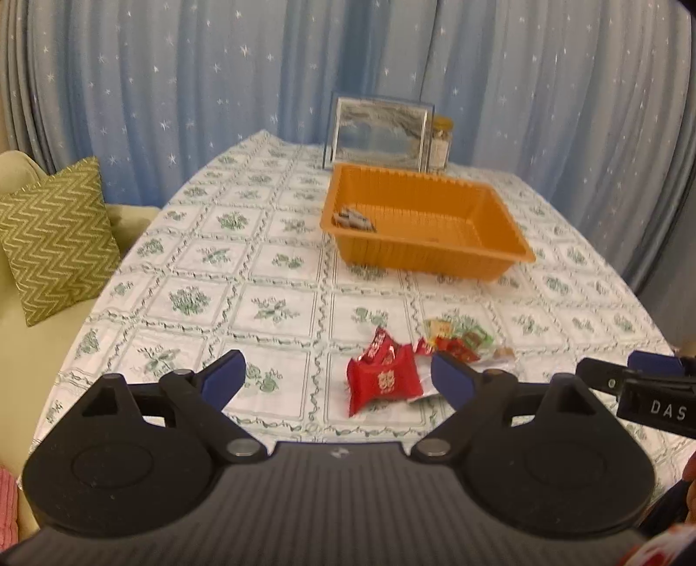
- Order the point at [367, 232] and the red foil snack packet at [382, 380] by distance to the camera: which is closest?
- The red foil snack packet at [382, 380]
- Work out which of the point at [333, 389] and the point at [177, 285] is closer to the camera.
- The point at [333, 389]
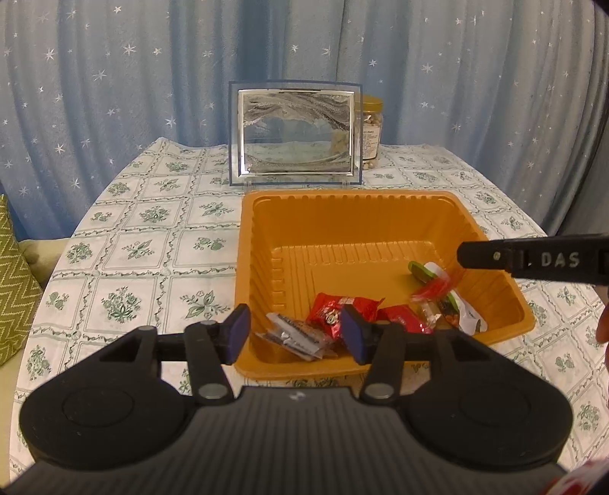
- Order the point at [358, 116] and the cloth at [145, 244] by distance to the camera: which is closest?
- The cloth at [145, 244]
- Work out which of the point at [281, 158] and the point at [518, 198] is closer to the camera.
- The point at [281, 158]
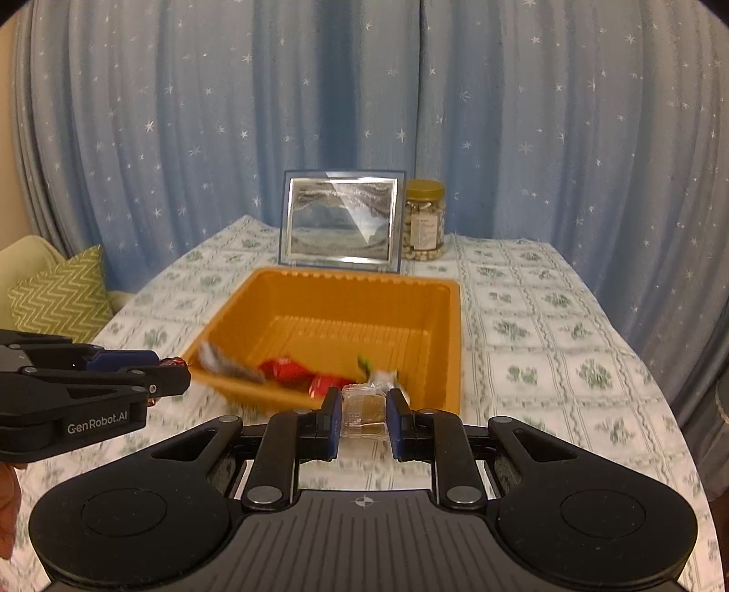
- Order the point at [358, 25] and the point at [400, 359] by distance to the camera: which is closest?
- The point at [400, 359]
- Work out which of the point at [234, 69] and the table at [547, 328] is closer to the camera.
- The table at [547, 328]
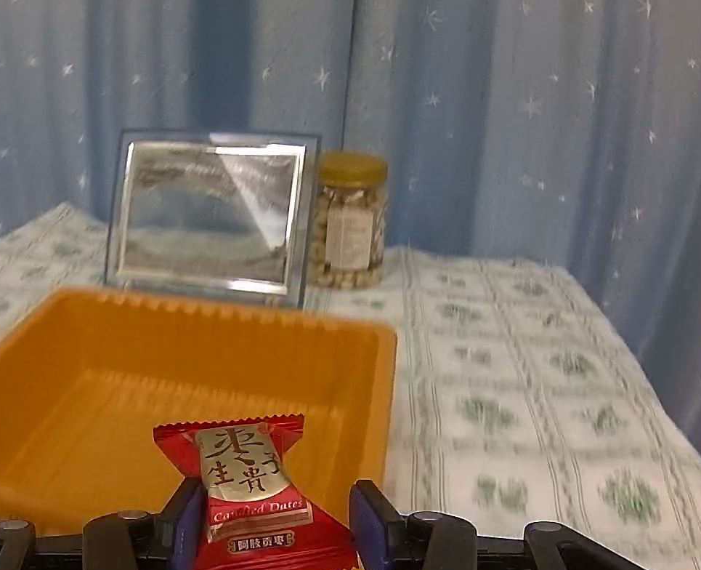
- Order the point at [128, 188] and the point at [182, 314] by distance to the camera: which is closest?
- The point at [182, 314]
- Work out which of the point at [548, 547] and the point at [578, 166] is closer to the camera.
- The point at [548, 547]
